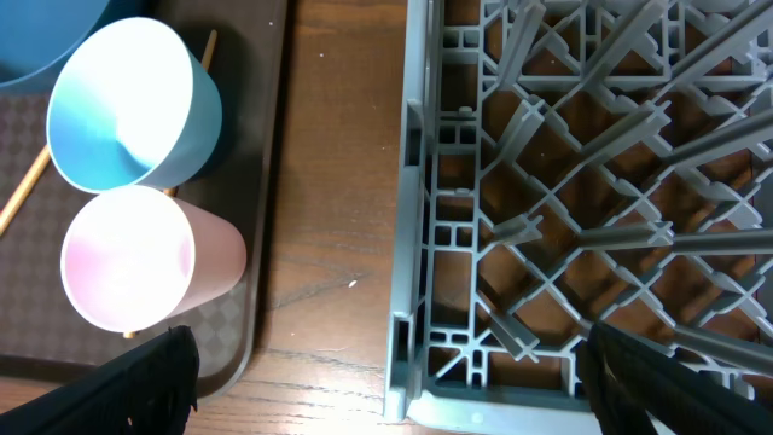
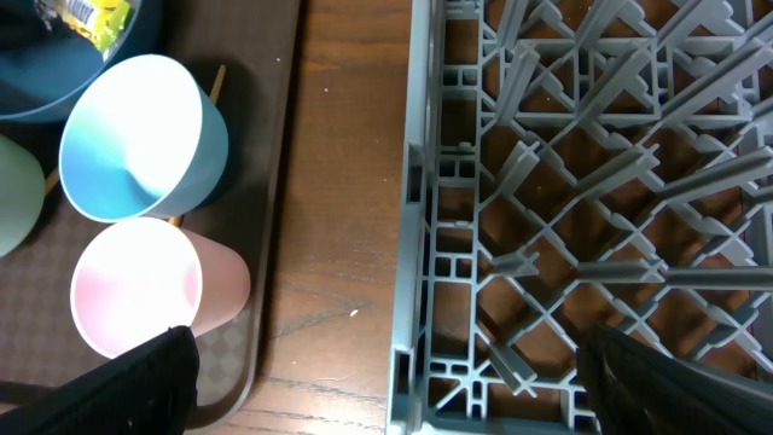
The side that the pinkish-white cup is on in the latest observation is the left.
